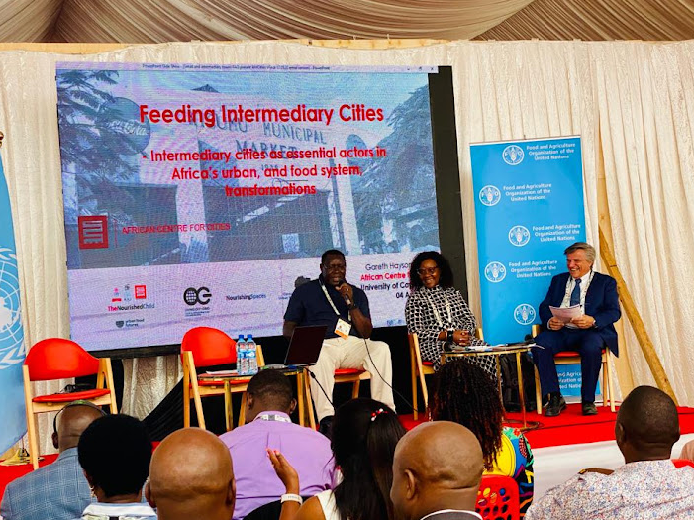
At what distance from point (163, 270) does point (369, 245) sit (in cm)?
150

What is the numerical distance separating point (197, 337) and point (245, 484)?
3366 millimetres

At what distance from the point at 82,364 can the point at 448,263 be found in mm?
2673

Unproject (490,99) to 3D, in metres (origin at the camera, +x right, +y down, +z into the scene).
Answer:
(1.15, -1.28, 7.36)

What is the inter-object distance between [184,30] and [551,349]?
3.94 metres

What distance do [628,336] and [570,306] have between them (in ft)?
4.58

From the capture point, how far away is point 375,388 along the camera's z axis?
6052 millimetres

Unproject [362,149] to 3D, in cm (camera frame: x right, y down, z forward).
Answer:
(12, -82, 680)

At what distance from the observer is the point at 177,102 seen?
255 inches

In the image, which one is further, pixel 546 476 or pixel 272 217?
pixel 272 217

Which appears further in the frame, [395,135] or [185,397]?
[395,135]

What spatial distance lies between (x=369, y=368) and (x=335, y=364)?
233 millimetres

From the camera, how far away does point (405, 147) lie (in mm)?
6870

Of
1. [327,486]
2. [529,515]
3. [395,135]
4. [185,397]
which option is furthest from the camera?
[395,135]

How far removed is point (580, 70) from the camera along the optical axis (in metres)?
7.56

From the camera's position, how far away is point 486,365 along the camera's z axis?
6.32 meters

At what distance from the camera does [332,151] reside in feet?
22.2

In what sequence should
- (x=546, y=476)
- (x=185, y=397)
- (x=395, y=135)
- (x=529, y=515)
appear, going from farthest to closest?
(x=395, y=135) > (x=185, y=397) > (x=546, y=476) > (x=529, y=515)

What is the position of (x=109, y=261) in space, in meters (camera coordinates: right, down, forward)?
(-1.60, 0.01, 6.24)

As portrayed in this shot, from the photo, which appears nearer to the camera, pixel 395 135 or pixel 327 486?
pixel 327 486

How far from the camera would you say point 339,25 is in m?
7.46

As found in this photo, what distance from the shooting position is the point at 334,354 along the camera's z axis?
6083 mm

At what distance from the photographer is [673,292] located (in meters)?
7.63
